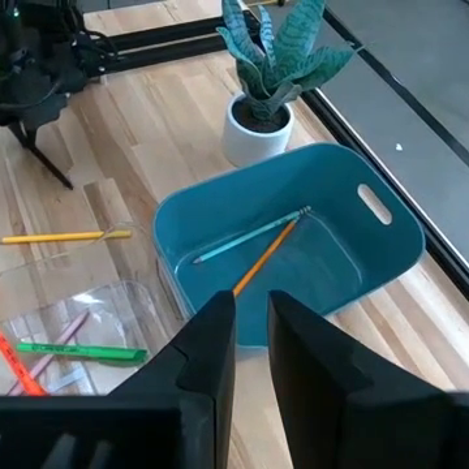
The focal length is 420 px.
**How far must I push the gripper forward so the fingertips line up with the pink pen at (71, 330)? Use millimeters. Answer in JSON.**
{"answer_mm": 319}

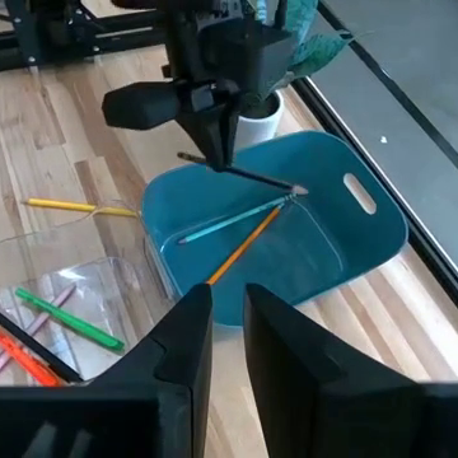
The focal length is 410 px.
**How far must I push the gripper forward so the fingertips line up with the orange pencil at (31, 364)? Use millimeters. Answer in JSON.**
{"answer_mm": 271}

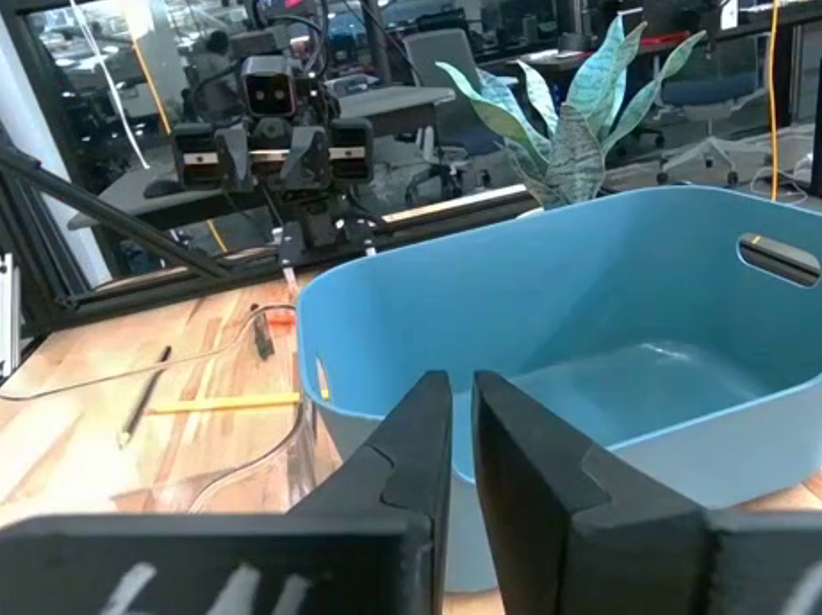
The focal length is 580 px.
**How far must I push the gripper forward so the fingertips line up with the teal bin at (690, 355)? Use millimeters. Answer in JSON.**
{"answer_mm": 271}

